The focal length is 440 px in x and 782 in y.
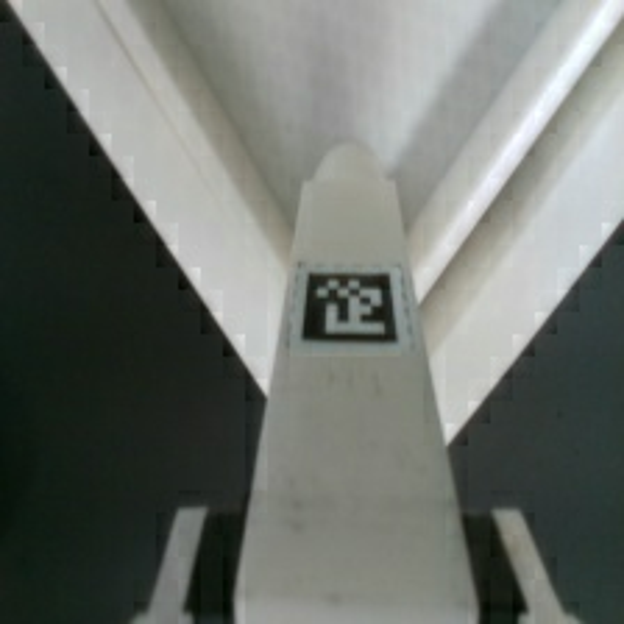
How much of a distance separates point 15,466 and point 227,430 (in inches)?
4.39

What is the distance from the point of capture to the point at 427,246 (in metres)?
0.163

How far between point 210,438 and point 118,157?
8.8cm

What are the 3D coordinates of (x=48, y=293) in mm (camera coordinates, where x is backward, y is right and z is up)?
(-200, -121, 3)

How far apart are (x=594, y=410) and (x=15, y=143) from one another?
0.256 metres

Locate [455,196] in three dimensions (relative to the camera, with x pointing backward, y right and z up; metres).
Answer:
(-0.161, 0.051, 0.023)

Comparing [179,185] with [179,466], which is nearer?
[179,185]

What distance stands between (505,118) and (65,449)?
0.215 metres

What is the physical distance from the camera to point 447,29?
162 mm

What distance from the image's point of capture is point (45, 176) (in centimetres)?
18.7

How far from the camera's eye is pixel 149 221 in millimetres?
189

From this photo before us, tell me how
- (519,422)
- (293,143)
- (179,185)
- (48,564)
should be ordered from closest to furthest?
(179,185), (293,143), (519,422), (48,564)

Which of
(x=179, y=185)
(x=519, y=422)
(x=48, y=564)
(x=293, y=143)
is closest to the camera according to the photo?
(x=179, y=185)

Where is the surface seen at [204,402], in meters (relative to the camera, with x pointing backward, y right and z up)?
(-0.206, -0.053, -0.025)

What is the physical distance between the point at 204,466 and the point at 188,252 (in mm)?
78

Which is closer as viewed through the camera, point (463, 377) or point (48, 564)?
point (463, 377)

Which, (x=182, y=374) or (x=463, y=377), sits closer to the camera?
(x=463, y=377)

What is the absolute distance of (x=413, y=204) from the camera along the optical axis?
0.177m

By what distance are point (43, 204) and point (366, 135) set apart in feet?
0.455

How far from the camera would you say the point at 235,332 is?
0.166 meters

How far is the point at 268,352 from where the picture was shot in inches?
6.57

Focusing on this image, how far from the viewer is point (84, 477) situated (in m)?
0.222

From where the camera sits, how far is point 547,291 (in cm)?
15.3
